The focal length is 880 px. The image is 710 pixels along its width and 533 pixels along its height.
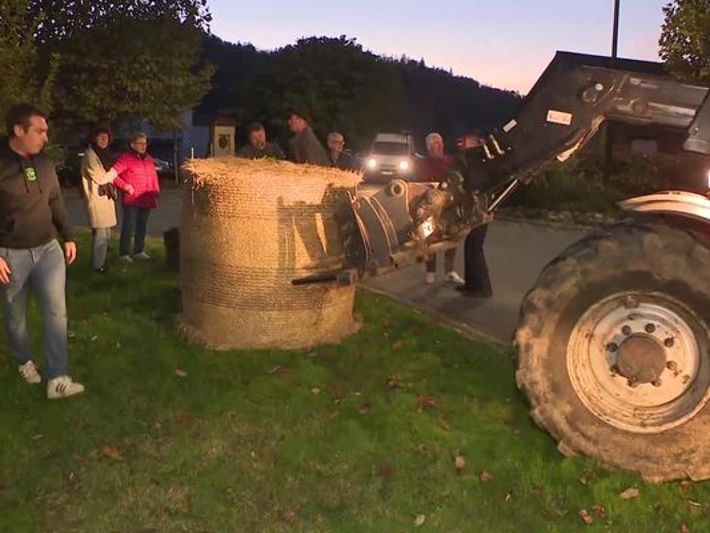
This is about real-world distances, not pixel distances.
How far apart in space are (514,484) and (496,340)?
2.90m

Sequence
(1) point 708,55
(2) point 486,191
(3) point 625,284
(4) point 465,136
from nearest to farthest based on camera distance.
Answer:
(3) point 625,284, (2) point 486,191, (4) point 465,136, (1) point 708,55

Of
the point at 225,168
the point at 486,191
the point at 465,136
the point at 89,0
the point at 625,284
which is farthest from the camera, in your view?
the point at 89,0

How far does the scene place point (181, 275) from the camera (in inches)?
287

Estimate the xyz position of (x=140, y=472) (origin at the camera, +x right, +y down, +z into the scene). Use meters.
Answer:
(-1.16, 1.12, 4.74)

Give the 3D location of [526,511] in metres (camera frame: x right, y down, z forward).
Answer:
(0.86, 1.23, 4.40)

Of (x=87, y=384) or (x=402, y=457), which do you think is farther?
(x=87, y=384)

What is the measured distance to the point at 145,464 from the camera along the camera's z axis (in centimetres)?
483

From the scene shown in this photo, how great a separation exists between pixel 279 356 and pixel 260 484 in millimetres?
2071

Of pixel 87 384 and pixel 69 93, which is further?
pixel 69 93

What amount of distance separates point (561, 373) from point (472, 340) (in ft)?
8.90

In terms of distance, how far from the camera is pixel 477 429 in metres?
5.36

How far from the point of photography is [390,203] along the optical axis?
6.03 m

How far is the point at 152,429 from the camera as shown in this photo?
5.31 metres

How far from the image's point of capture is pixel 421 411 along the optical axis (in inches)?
220

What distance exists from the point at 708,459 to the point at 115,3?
24210mm

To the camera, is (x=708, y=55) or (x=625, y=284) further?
(x=708, y=55)

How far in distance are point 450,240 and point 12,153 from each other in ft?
9.73

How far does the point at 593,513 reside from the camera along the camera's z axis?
14.3 ft

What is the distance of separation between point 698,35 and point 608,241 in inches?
326

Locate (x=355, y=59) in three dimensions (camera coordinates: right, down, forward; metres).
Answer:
(0.00, -12.84, 54.25)

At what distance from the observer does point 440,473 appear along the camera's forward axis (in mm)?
4783

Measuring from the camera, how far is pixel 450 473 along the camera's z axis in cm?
479
